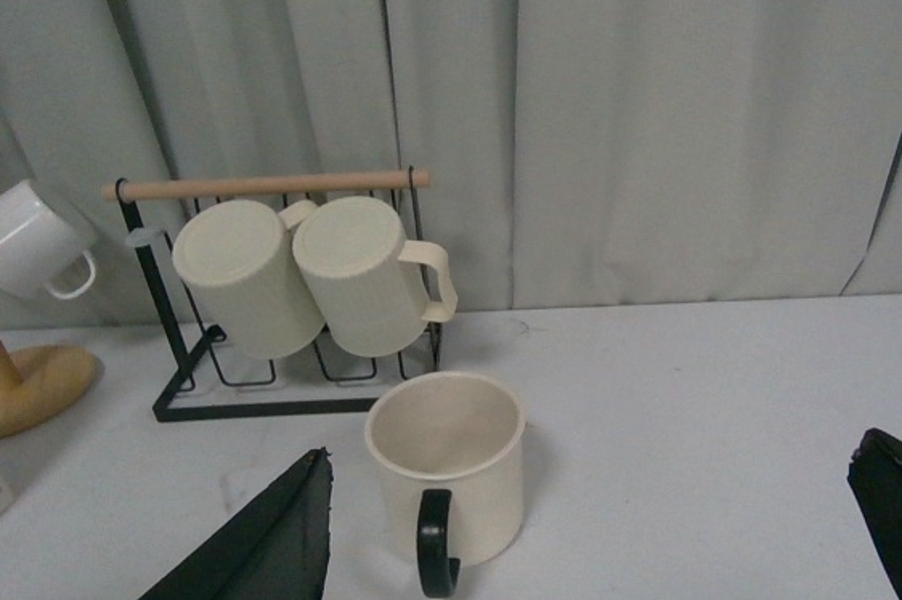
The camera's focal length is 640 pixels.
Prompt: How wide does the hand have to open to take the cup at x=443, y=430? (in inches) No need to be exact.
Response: ~3 inches.

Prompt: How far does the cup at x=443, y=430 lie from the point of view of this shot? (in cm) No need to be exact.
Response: ~44 centimeters.

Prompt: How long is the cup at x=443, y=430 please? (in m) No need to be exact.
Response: ~0.12 meters.

